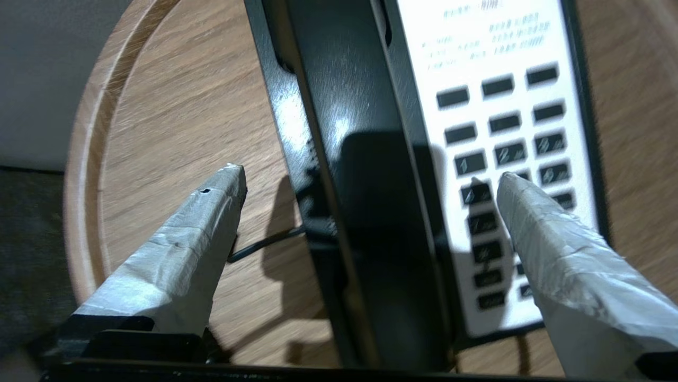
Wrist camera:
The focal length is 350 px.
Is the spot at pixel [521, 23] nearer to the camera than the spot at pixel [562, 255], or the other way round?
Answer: the spot at pixel [562, 255]
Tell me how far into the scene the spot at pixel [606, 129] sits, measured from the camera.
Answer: 228 mm
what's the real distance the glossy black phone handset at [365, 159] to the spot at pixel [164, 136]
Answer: 148 mm
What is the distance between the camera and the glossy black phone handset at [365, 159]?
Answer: 128 mm
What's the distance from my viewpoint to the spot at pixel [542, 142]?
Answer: 154 mm
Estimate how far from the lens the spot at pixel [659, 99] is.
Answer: 228 mm
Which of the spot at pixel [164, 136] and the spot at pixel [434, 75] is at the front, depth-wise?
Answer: the spot at pixel [434, 75]
